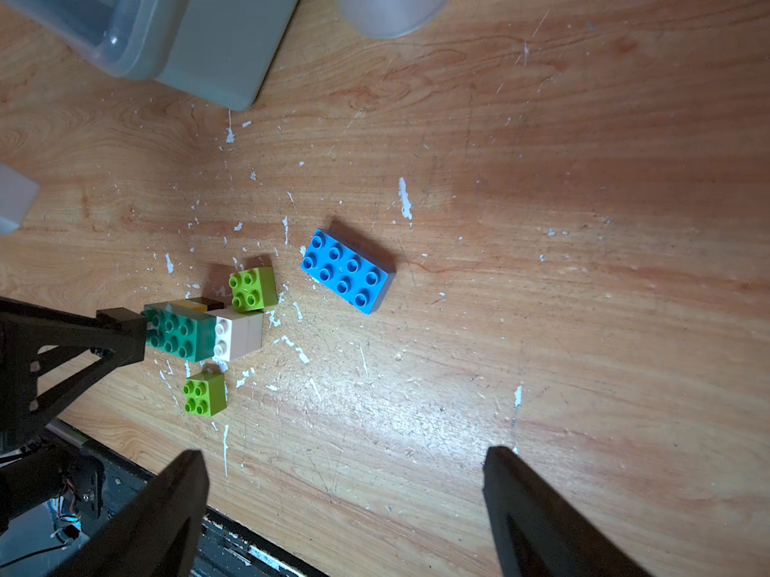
Advance the TCP 30 centimetres along its approach direction: would it remain short of the blue brick at pixel <352, 277>? (yes/no) no
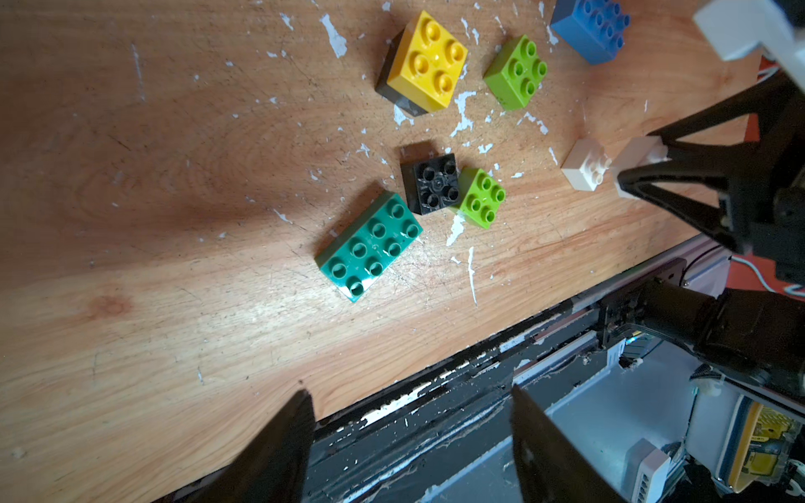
Advance the TCP 7 centimetres along its approach direction: would it remain short of the black block at pixel <429, 177>? (yes/no) yes
